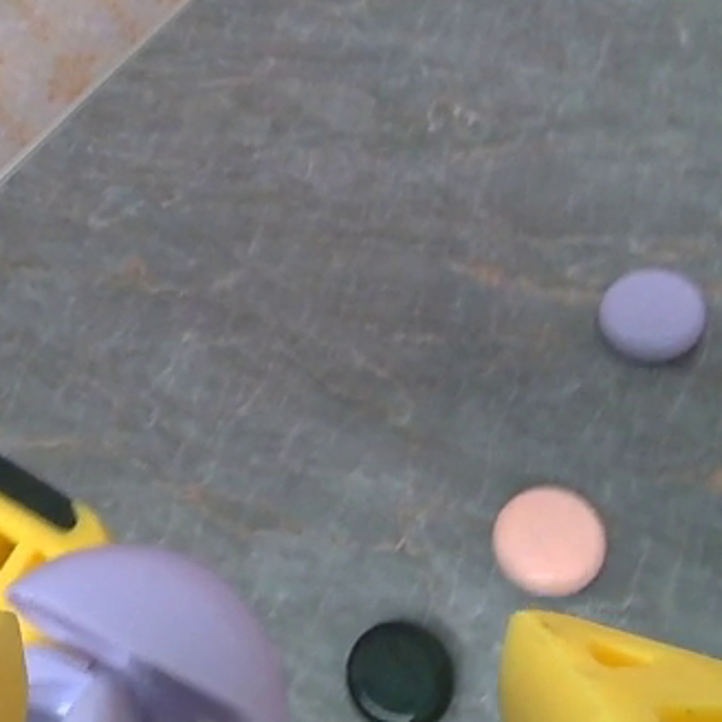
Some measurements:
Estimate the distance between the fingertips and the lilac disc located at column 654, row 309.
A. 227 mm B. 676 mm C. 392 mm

C. 392 mm

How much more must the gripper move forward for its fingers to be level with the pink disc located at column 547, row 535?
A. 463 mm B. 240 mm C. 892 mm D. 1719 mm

B. 240 mm

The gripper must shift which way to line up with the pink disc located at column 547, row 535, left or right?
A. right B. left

A. right

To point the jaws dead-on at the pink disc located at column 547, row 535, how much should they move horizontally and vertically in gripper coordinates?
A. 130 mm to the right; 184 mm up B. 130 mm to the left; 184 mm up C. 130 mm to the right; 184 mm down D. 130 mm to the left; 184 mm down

C. 130 mm to the right; 184 mm down

